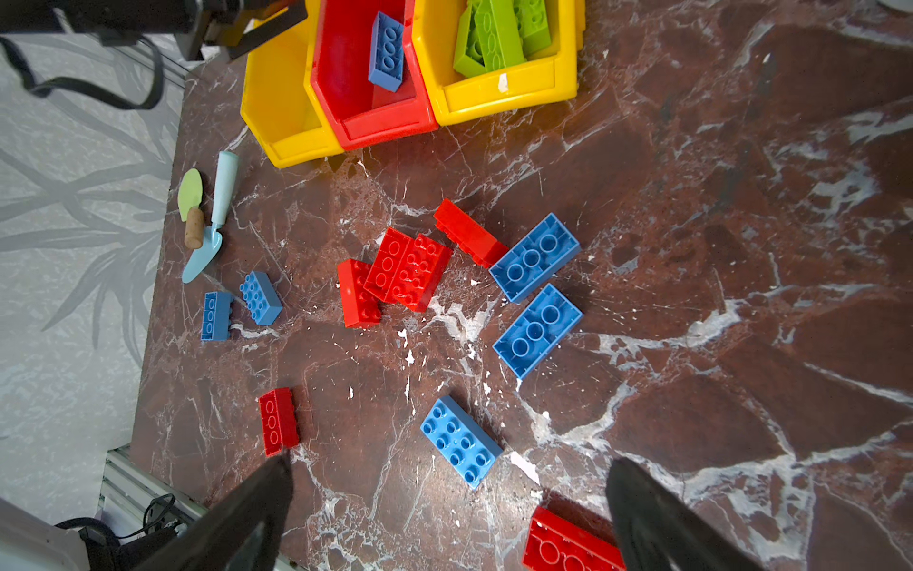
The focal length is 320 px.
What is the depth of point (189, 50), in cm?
21.8
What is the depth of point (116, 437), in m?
0.621
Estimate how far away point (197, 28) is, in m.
0.195
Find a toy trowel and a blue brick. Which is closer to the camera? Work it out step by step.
Toy trowel: pixel (226, 169), depth: about 48.0 cm
Blue brick: pixel (467, 447), depth: about 25.6 cm
Comparison: 25.6 < 48.0
Answer: blue brick
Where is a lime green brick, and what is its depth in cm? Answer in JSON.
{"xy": [496, 22], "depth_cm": 25.9}
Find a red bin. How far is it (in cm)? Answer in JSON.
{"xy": [372, 115], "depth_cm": 32.0}
